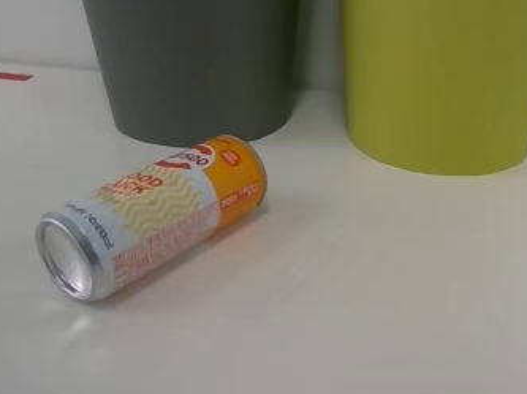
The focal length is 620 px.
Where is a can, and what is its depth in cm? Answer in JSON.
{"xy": [105, 241], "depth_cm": 30.8}
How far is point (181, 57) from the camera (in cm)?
47.0
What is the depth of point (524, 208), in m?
0.45
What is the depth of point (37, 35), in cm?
66.4
